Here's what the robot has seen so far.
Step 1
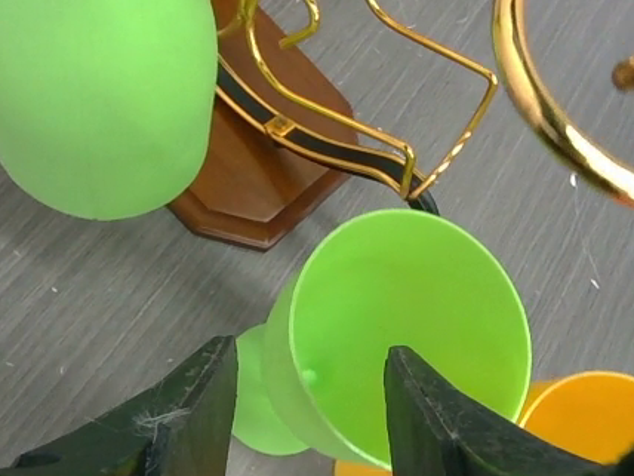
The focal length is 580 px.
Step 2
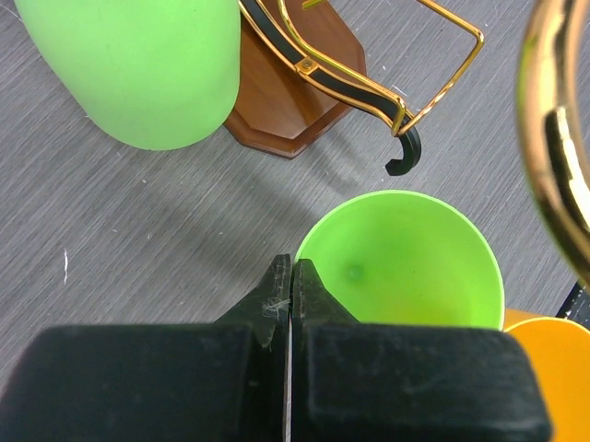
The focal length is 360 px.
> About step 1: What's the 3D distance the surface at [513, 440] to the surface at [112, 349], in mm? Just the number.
261
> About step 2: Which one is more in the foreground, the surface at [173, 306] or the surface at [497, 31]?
surface at [173, 306]
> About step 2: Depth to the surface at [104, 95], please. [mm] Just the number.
133
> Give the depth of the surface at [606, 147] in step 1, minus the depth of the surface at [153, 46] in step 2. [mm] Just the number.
356
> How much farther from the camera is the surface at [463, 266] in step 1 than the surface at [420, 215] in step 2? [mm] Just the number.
46
